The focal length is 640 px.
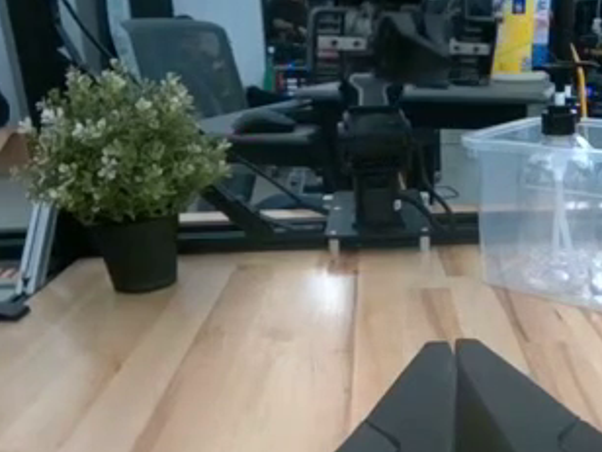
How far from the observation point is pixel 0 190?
16.050 feet

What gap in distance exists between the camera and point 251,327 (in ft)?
1.891

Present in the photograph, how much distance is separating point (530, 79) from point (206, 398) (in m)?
0.936

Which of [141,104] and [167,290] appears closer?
[141,104]

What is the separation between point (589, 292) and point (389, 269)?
0.713ft

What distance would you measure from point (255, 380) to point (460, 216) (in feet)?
1.324

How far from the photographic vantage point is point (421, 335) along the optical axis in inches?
20.82

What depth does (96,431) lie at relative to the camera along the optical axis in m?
0.438

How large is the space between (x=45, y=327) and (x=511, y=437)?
1.995ft

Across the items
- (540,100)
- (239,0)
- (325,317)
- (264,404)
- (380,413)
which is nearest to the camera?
(380,413)

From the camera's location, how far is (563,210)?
54.9cm

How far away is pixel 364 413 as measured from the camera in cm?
42.7

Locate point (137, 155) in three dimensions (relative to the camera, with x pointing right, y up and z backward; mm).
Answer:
(-141, 61, -593)

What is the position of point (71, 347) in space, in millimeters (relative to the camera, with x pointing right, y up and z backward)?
(-193, -104, -569)

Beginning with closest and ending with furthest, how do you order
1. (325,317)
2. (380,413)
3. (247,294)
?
(380,413)
(325,317)
(247,294)

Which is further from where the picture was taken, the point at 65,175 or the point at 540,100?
the point at 540,100

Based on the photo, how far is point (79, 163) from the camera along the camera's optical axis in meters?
0.584

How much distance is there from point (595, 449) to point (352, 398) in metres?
0.398

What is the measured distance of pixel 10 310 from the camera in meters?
0.642

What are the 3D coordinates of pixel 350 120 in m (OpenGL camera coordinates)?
(0.059, 0.119, -0.729)

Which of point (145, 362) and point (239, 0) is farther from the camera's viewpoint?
point (239, 0)

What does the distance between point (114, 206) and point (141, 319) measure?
10.7 cm

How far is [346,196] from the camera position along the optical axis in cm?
85.8
